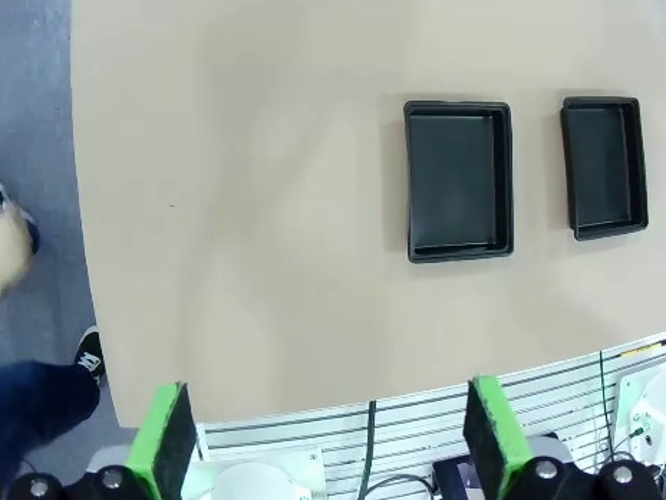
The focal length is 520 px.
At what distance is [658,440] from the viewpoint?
0.83 m

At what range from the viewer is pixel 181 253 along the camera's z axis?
1.930ft

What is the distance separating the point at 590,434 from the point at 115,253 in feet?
2.94

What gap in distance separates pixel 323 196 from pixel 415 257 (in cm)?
13.0

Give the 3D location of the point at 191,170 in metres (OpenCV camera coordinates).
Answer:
(-0.163, -0.091, 0.577)

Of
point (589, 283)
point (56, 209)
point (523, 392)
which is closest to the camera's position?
point (589, 283)

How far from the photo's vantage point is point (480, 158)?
2.060 ft

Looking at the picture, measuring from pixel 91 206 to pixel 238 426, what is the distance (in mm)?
408

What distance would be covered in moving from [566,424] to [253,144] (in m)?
0.75

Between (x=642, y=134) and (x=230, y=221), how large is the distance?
0.58 metres

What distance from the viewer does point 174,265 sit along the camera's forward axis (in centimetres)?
58.9

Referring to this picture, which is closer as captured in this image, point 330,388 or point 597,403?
point 330,388

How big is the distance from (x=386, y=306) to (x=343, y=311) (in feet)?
0.18

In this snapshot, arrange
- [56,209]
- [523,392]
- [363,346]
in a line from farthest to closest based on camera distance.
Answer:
1. [56,209]
2. [523,392]
3. [363,346]

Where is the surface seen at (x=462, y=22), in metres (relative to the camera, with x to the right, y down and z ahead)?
(0.166, -0.289, 0.601)

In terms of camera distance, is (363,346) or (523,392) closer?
(363,346)

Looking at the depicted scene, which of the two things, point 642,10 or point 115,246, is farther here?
point 642,10

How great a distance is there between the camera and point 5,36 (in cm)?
125.8

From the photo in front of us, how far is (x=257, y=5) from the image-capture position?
56.0cm

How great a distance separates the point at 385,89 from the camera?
59.8 centimetres

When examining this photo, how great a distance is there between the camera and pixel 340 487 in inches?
31.99

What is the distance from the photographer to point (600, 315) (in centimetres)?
69.3

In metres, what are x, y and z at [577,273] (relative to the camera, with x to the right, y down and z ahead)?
(0.346, 0.036, 0.676)
